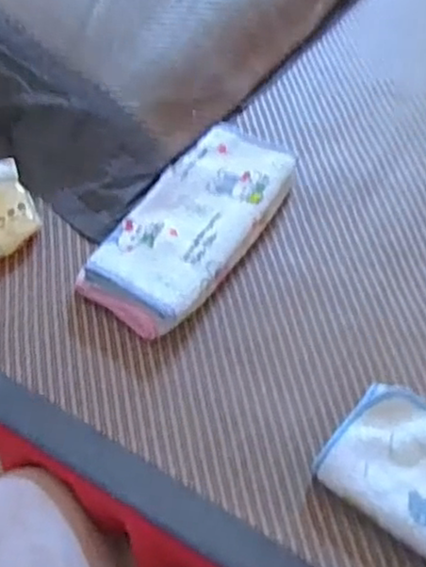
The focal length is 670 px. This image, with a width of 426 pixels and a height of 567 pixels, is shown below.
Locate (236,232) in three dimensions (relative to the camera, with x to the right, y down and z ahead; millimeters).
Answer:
(23, -54, 695)

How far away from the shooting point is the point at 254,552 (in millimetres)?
563

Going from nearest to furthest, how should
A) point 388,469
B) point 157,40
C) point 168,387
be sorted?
point 388,469 → point 168,387 → point 157,40

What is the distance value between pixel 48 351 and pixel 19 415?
6.6 cm

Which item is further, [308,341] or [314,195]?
[314,195]

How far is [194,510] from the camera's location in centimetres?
58.1

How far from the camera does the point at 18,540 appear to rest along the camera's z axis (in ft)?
1.831

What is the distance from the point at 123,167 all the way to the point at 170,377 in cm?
25.2

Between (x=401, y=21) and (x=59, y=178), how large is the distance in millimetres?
567

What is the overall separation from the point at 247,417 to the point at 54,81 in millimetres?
434

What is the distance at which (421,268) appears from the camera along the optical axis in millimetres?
740

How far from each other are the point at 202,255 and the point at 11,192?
0.725 feet

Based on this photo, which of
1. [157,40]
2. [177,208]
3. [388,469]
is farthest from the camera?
[157,40]

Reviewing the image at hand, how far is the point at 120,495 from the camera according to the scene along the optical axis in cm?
59.5

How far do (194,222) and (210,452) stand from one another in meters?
0.235

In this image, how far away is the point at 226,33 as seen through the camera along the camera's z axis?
0.811m

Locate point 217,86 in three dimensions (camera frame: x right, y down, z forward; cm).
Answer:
(0.5, -24.0, 80.1)

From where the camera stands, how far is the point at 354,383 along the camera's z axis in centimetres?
64.4

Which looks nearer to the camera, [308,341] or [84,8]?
[308,341]

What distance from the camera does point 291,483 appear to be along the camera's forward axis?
58.9cm

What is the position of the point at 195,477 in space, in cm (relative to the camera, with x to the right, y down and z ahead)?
(-1.6, 16.4, 59.0)

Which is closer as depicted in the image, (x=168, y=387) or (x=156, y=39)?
(x=168, y=387)

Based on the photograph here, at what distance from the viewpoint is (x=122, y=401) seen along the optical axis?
62.7cm
